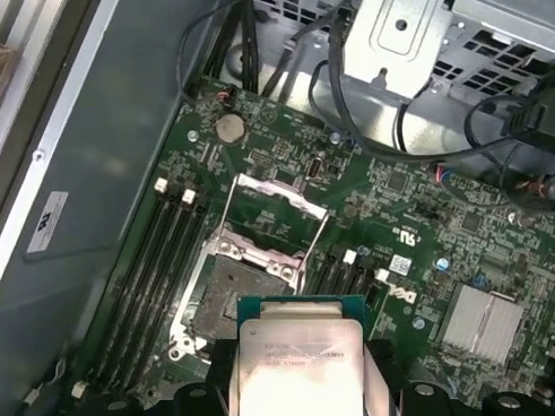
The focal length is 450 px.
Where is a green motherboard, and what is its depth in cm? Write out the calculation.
Pixel: (431, 257)
Edge pixels: (132, 224), (537, 379)
Span in pixels = √((537 - 132)² + (379 - 224)²) = 434 px
Physical span ≈ 29.9 cm
Depth = focal length × physical span / span in pixels = 450 × 29.9 / 434 = 31.0 cm
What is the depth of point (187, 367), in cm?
30.9
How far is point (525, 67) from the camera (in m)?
0.25
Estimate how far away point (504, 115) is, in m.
0.33
